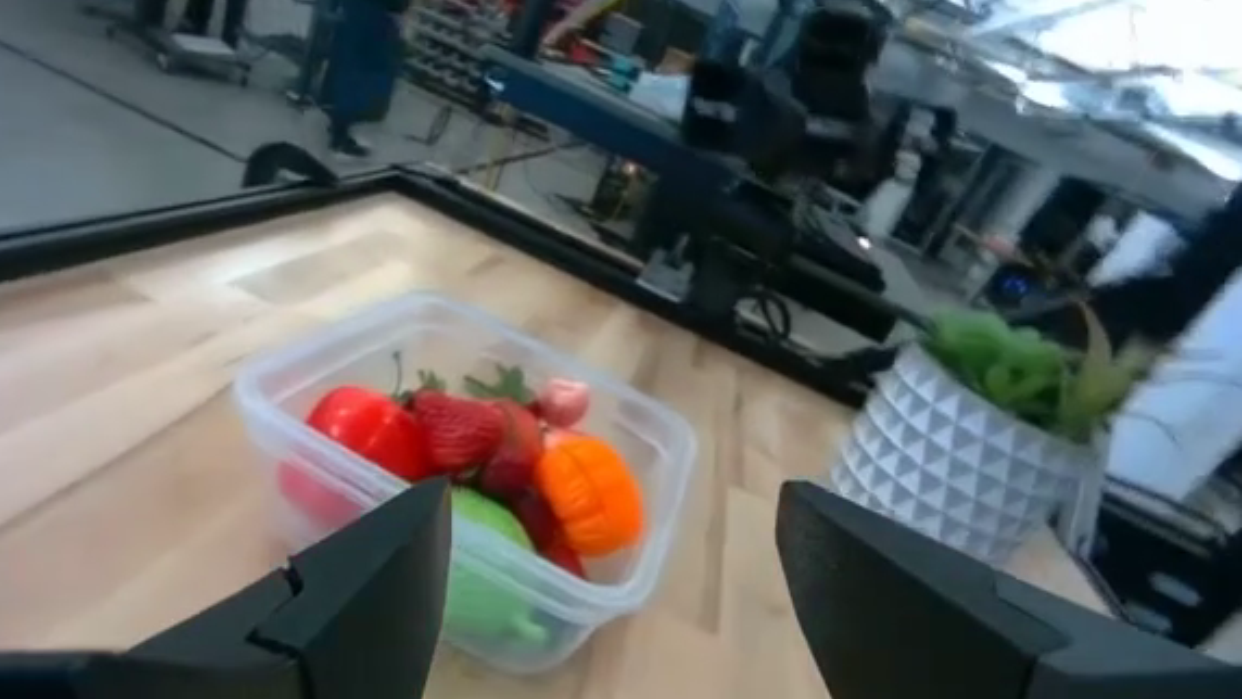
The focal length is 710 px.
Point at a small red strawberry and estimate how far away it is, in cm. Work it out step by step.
Location: (463, 422)
Opposite edges: (448, 393), (477, 466)
Size in pixels = √((477 − 448)² + (466 − 393)²) = 79 px
Actual size ≈ 3.4 cm
Distance from the camera = focal length × actual size / size in pixels = 710 × 3.4 / 79 = 30.6 cm
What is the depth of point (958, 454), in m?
0.43
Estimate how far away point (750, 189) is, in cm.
67.7
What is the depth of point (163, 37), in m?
3.42
